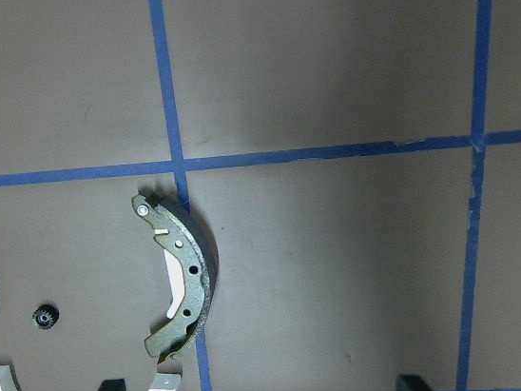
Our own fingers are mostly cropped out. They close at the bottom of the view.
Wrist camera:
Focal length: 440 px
**Is the small black toothed bearing gear beyond where the jaws end up after a 50 cm advance along their pointing direction?**
No.

**how far left-right is the small black toothed bearing gear relative to the hand
Answer in cm. Just the number. Positive means right.**
-18.4

